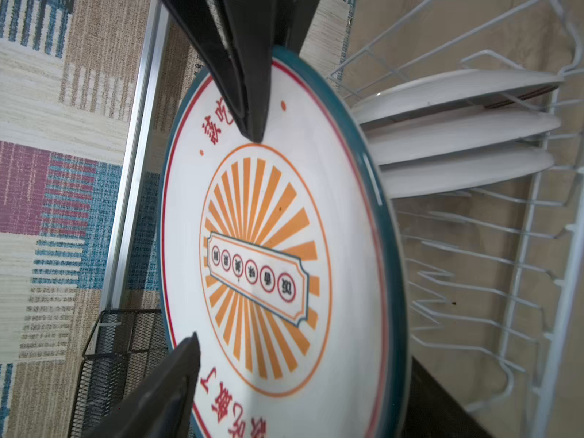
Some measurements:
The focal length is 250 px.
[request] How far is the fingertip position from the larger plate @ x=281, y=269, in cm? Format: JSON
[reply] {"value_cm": 3.1}
